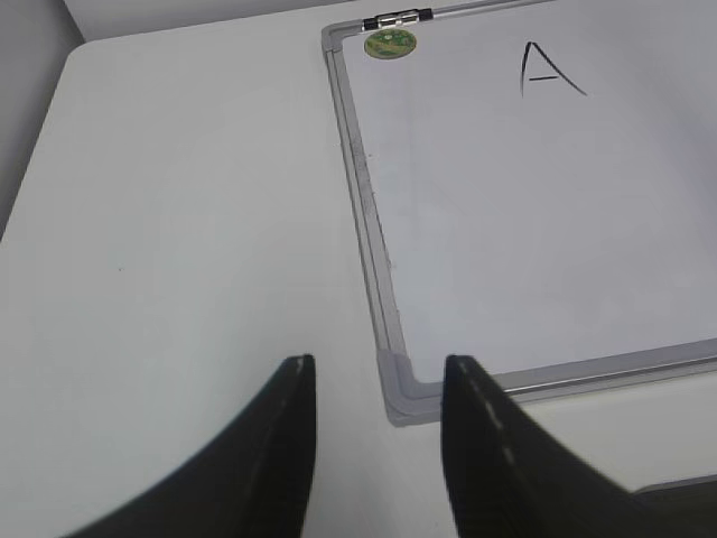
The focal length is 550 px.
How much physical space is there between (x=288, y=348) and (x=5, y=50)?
0.425 m

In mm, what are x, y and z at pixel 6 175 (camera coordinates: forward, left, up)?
(521, 330, 71)

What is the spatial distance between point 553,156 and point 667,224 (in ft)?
0.335

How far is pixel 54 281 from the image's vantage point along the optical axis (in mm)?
435

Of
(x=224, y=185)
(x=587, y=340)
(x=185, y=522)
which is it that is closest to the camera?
(x=185, y=522)

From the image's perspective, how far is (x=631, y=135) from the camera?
18.35 inches

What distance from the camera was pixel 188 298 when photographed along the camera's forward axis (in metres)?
0.414

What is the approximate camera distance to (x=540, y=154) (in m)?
0.464

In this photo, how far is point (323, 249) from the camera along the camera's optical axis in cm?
43.0

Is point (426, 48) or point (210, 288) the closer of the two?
point (210, 288)

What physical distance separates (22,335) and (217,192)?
0.597 ft

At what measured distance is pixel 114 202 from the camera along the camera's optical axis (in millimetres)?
483

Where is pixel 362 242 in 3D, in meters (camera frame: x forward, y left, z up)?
(0.426, -0.003, 0.006)

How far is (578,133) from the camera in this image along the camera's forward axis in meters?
0.473

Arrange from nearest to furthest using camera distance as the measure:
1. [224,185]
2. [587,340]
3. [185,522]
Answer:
[185,522] → [587,340] → [224,185]

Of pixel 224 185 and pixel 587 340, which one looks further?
pixel 224 185

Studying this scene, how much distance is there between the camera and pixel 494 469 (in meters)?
0.077

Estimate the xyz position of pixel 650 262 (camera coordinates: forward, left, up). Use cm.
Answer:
(39.0, -20.4, -0.8)

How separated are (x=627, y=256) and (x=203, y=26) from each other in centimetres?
51.9

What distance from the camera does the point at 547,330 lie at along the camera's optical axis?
36.6 cm

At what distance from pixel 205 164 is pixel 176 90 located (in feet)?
0.408

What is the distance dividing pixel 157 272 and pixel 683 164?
0.423 m
